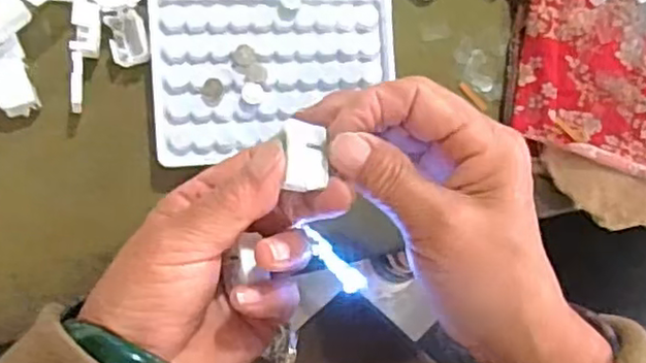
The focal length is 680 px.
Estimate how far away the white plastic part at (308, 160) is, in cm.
27.1
